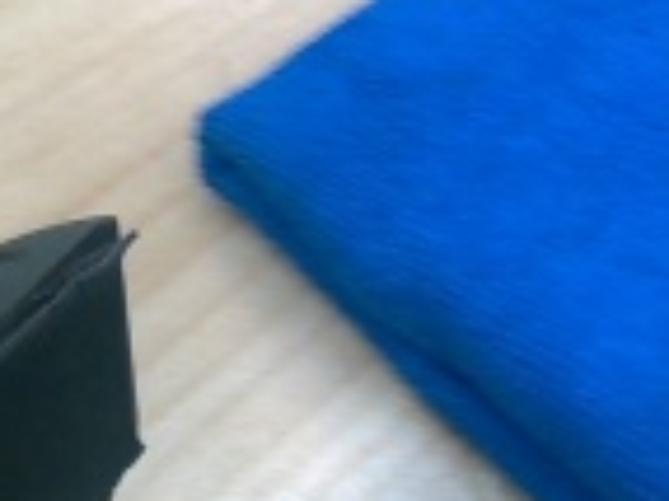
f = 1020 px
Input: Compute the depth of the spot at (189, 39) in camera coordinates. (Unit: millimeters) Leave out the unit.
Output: 193
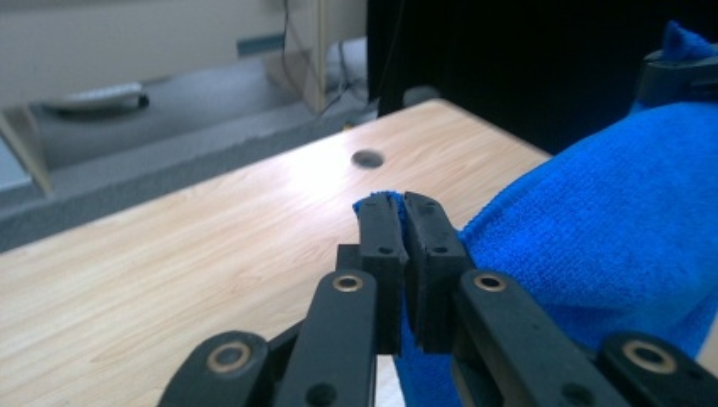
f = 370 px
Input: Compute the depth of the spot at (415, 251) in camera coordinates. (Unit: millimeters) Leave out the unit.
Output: 85
